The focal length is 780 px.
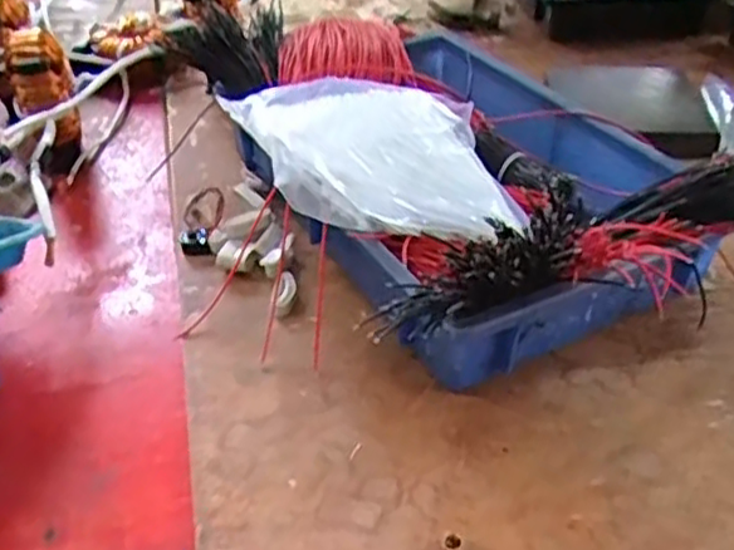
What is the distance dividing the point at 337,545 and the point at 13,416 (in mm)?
275

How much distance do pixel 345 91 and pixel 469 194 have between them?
0.491 feet

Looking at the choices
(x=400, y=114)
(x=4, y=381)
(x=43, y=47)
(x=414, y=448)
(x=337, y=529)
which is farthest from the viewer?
(x=43, y=47)

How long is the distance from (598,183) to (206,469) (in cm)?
42.9

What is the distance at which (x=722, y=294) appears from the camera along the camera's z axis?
64.1 centimetres

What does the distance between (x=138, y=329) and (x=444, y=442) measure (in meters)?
0.271

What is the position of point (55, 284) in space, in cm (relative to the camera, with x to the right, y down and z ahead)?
(-27.5, 0.8, 68.7)

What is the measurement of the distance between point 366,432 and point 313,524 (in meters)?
0.079

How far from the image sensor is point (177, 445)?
539mm

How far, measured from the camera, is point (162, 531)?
1.609 feet

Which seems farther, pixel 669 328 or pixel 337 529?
pixel 669 328

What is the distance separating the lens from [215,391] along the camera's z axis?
56.1cm

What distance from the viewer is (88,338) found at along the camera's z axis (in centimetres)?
62.3

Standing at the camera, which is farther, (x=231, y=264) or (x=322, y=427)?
(x=231, y=264)

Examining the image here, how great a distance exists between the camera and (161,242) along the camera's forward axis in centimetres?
72.5

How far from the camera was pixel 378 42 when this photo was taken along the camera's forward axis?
798mm

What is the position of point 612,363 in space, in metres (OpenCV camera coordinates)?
(0.187, 0.067, 0.590)

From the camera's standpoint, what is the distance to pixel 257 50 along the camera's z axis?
2.579 feet

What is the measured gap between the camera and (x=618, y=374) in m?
0.574

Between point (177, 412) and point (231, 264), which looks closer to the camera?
point (177, 412)

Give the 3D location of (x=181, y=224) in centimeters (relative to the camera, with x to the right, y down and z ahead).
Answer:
(-17.5, -4.8, 73.2)

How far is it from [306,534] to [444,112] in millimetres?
394

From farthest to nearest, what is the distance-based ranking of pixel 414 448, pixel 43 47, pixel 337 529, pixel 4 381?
pixel 43 47 → pixel 4 381 → pixel 414 448 → pixel 337 529
